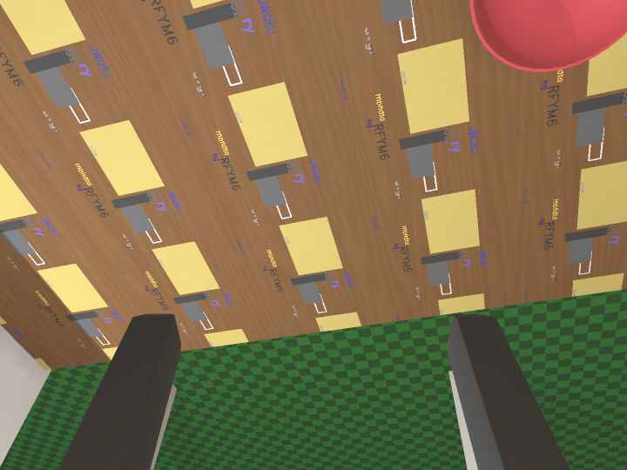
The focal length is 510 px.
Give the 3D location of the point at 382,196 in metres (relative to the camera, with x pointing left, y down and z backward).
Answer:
(-0.089, -0.050, -0.647)

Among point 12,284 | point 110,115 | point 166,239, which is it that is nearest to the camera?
point 110,115

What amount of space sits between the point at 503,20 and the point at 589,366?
222.6cm

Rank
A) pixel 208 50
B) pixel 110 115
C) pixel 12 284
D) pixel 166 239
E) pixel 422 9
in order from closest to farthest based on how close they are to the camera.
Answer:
pixel 422 9 < pixel 208 50 < pixel 110 115 < pixel 166 239 < pixel 12 284

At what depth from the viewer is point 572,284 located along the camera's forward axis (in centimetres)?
73.0

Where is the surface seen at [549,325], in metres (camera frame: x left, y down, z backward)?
(-0.985, 0.377, -2.115)

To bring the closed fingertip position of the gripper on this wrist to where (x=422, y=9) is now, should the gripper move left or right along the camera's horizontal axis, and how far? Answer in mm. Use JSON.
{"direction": "right", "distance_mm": 108}

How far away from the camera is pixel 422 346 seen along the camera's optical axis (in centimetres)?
224.2

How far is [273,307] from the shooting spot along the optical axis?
0.790m

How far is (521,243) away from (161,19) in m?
0.523

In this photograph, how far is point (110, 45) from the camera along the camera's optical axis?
0.539 metres

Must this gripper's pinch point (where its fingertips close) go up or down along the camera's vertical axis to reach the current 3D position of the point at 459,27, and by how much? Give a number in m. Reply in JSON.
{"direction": "up", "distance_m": 0.227}

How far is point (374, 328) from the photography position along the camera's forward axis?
217.9 centimetres

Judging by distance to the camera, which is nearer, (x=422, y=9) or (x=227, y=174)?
(x=422, y=9)

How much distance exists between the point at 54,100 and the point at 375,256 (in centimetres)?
44.8

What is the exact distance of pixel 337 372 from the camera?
2388mm

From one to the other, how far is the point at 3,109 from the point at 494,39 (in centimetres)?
54.9

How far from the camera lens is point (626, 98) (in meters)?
0.551

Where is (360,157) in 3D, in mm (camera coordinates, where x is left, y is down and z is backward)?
(-56, -94, -612)

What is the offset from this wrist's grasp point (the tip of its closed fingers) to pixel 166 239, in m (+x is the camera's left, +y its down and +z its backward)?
(0.206, -0.010, -0.621)

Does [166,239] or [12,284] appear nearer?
[166,239]

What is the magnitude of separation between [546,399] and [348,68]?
2405 millimetres

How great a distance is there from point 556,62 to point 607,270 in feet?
1.161

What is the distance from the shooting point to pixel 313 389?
2.487 meters

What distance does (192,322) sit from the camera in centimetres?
82.1

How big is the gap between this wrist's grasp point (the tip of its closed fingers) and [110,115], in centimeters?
57.8
